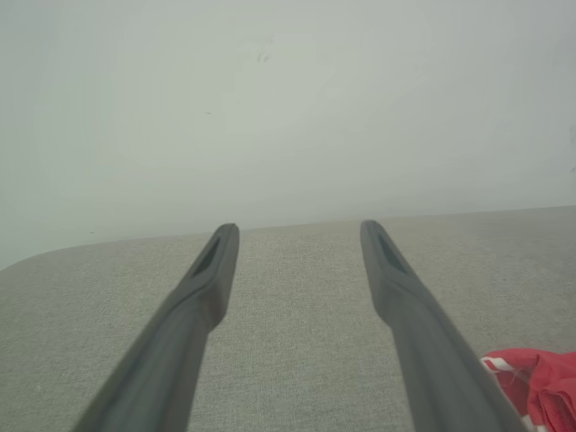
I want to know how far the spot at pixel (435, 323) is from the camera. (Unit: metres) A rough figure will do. 0.06
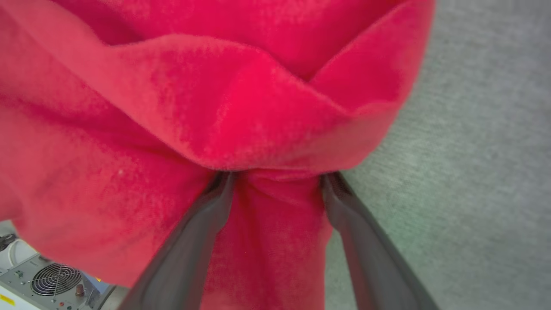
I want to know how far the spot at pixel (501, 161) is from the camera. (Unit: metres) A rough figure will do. 0.07
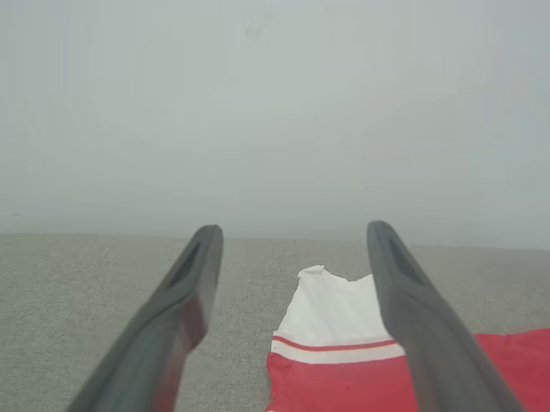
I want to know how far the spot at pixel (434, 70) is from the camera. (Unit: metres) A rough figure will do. 0.58
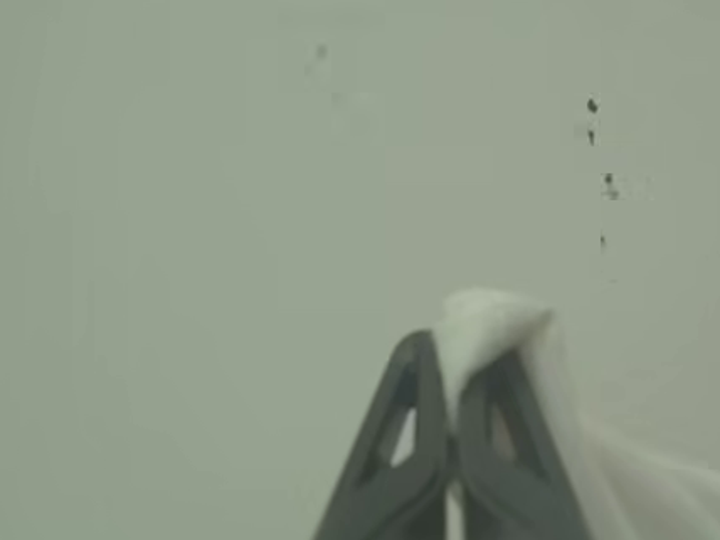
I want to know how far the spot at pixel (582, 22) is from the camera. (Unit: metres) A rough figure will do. 0.33
